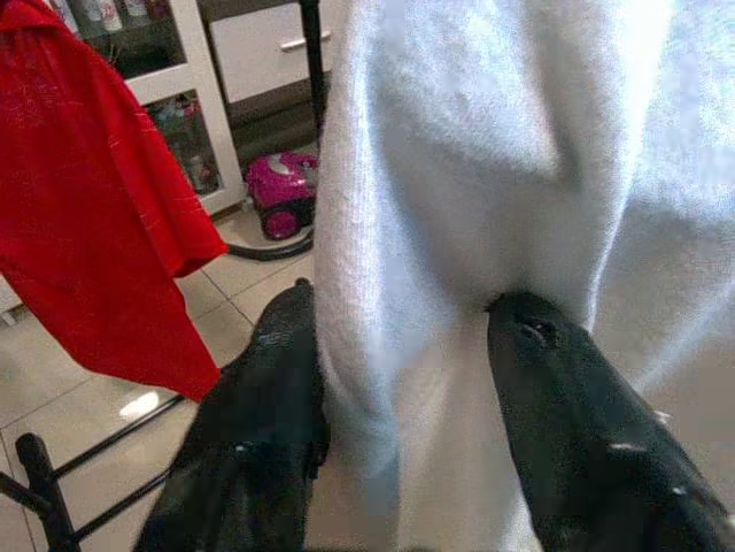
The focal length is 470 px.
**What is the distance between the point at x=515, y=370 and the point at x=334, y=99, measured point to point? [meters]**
0.051 m

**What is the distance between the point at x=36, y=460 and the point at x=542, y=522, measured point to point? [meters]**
1.038 m

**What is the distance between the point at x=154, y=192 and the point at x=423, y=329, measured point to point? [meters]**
0.475 m

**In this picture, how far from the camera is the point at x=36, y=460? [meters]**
0.843 m

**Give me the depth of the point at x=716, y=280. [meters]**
0.087 m

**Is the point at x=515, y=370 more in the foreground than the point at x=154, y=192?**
yes

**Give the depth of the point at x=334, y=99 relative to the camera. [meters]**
0.060 m

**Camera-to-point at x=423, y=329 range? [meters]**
0.091 m

